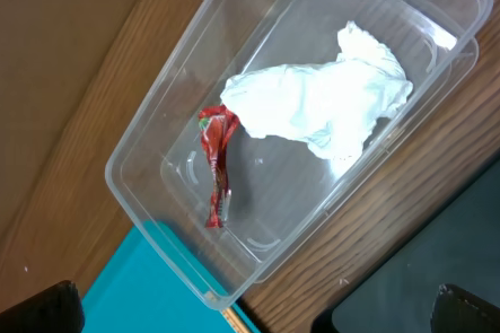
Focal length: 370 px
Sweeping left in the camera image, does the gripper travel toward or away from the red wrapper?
Toward
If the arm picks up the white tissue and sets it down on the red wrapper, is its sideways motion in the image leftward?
Yes
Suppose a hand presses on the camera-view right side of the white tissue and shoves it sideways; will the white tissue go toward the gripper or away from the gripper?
Toward the gripper
